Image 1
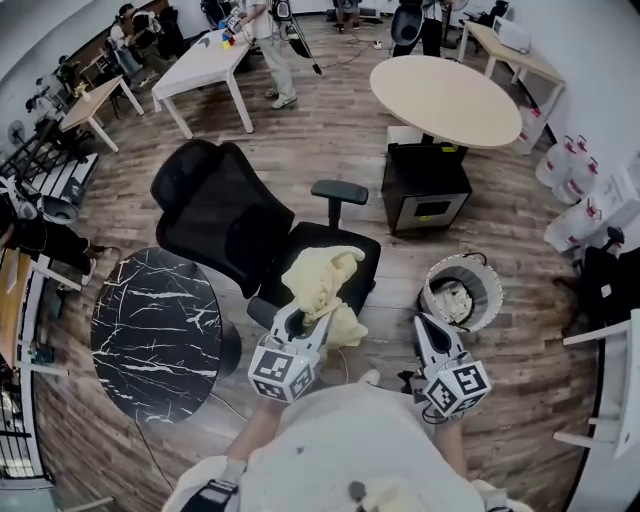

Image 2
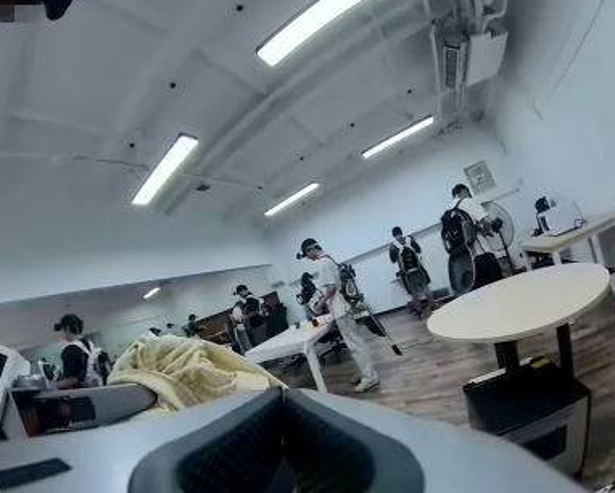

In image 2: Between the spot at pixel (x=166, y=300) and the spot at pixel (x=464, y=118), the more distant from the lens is the spot at pixel (x=166, y=300).
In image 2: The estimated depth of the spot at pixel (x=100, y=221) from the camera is 3.22 m.
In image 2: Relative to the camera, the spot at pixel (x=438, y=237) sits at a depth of 5.28 m.
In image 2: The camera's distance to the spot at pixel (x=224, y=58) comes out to 2.35 m.
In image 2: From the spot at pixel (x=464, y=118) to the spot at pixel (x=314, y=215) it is 4.31 m.
